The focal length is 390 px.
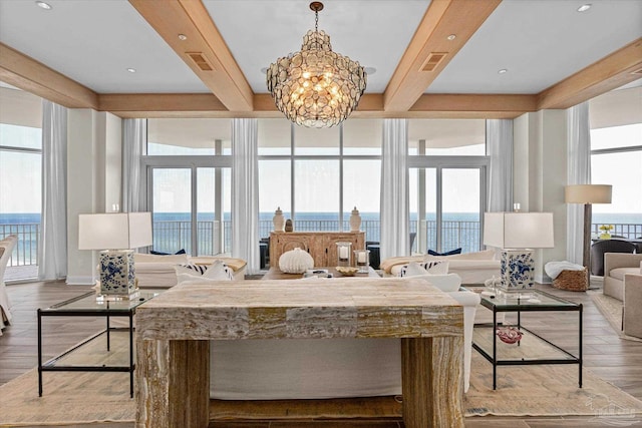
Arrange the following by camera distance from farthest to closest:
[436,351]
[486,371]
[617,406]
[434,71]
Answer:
1. [434,71]
2. [486,371]
3. [617,406]
4. [436,351]

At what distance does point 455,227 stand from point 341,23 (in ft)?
17.0

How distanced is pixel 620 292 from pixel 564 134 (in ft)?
8.75

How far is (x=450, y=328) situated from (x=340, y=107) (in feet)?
8.65

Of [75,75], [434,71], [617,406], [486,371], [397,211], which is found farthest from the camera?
[397,211]

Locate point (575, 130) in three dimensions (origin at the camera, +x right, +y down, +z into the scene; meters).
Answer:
(4.48, -1.47, 6.84)

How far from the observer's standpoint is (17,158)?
7266 millimetres

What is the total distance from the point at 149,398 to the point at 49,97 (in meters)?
5.68

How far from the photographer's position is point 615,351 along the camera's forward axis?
10.8 ft

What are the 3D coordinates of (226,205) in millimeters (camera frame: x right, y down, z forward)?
(-1835, -155, 7520)

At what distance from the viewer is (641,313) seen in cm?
354

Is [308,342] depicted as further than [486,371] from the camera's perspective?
No

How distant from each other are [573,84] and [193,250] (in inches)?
269

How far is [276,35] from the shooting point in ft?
13.6

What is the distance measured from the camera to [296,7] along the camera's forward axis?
3.53 meters

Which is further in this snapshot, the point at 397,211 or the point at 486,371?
the point at 397,211

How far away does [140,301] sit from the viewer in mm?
2805

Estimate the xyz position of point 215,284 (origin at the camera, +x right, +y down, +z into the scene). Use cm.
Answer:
(-55, 36, 201)

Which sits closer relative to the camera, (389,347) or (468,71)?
(389,347)

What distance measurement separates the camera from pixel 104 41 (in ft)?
14.0

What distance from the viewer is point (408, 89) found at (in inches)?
204

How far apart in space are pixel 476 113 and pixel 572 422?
5231 millimetres

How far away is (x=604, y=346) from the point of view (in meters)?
3.42
